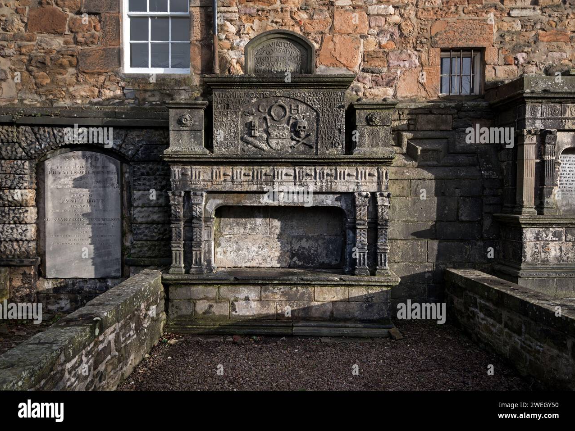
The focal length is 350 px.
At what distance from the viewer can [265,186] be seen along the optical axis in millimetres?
5235

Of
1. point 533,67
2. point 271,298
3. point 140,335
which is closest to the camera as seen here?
point 140,335

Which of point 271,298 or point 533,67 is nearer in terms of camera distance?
point 271,298

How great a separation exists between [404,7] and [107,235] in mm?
6475

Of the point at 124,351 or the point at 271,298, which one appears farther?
the point at 271,298

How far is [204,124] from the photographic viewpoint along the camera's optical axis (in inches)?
212

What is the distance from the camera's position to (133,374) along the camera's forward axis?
3.89 metres

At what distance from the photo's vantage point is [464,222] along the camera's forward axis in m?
6.00

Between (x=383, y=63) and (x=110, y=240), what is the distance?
567 cm

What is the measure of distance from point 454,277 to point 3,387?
5.55m

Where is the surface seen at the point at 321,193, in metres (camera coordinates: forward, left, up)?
(5.29, -0.51, 0.33)

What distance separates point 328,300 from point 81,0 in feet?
21.8

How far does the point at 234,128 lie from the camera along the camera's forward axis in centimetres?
528

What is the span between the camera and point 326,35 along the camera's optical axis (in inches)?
245

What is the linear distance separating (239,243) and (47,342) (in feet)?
10.7

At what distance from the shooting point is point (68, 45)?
6299 millimetres

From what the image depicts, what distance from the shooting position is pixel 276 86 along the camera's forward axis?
523 cm

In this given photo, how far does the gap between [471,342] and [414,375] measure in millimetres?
1463

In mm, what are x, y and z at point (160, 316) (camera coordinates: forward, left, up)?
(5001, 1788, -1423)

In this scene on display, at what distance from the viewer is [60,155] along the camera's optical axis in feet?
19.8

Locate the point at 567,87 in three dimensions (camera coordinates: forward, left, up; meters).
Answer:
(5.23, -4.13, 1.89)
